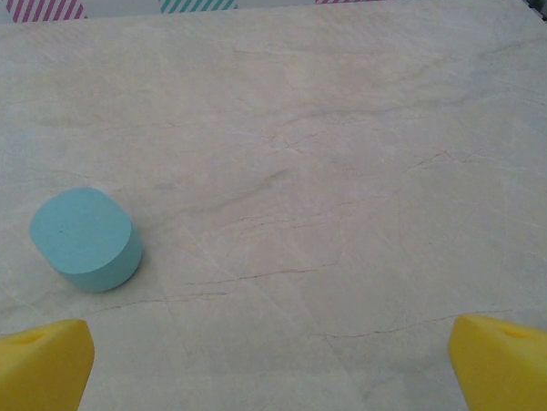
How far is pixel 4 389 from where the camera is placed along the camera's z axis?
0.063m

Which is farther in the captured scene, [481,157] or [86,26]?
[86,26]

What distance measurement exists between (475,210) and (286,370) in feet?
0.441

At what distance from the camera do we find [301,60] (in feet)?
1.004

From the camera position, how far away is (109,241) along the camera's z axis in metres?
0.166

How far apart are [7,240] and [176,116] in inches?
5.29

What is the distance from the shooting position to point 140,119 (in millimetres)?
264

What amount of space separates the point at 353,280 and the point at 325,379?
0.158 ft

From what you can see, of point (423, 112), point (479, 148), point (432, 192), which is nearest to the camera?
point (432, 192)

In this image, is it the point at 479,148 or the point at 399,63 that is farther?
the point at 399,63

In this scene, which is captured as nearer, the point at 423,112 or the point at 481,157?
the point at 481,157

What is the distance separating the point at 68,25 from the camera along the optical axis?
375mm

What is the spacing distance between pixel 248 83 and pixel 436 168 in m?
0.158

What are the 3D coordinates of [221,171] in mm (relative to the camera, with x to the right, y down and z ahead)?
(-33, -21, 226)

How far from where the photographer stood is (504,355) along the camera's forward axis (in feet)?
0.246

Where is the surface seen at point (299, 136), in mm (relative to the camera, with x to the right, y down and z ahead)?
(18, -47, 244)

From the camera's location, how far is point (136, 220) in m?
0.204

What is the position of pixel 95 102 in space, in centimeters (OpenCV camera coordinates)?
(-14.3, -8.3, 28.1)

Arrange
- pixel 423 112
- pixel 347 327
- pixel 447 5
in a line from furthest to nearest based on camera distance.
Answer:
1. pixel 447 5
2. pixel 423 112
3. pixel 347 327

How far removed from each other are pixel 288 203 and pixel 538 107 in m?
0.194

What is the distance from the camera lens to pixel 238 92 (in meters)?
0.280

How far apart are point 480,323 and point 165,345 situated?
0.127m

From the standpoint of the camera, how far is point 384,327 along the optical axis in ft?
0.526
